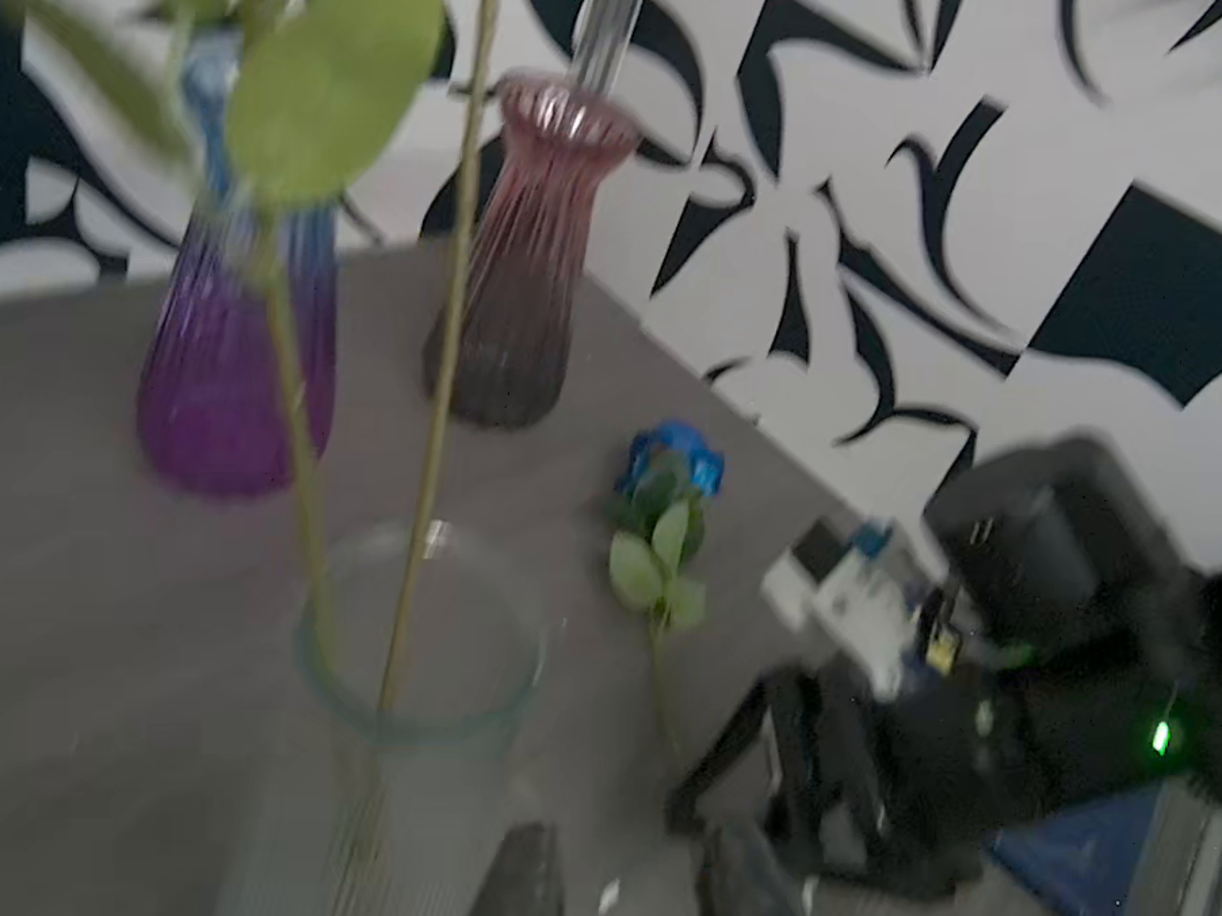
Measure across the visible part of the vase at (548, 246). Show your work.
Actual span ≈ 22.3 cm
Edge pixels: (520, 427), (574, 86)
Span in the image = √((574 − 520)² + (427 − 86)²) = 345 px
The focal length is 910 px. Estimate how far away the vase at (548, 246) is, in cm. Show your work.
Depth = focal length × actual span / span in the image = 910 × 22.3 / 345 = 58.8 cm
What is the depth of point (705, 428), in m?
0.749
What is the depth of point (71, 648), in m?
0.419
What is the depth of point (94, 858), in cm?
35.6
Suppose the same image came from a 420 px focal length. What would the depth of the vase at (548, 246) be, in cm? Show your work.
Depth = focal length × actual span / span in the image = 420 × 22.3 / 345 = 27.1 cm
